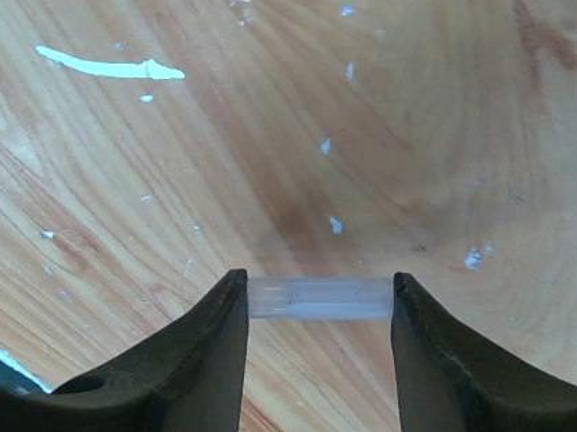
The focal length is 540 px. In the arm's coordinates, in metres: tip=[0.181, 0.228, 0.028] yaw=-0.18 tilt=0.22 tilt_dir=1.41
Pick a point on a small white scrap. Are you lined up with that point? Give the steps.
Small white scrap: pixel (108, 69)
Going straight down, the gripper lands at: (302, 283)
Gap right in the image ~ -0.046 m
Gap up in the image ~ 0.056 m
Image right, in the arm's axes = (cos(yaw), sin(yaw)) = (cos(-0.18), sin(-0.18)) = (0.984, -0.179)
Image up, in the arm's axes = (-sin(yaw), cos(yaw)) = (0.179, 0.984)
Move = gap right * image right + gap up * image up = -0.046 * (0.984, -0.179) + 0.056 * (0.179, 0.984) = (-0.035, 0.063) m
Goal = tip + move = (0.181, 0.228) + (-0.035, 0.063) = (0.146, 0.291) m
Distance to move = sqrt((-0.035)**2 + 0.063**2) = 0.072 m
Lined up (within 0.02 m)? 0.072 >= 0.02, so no
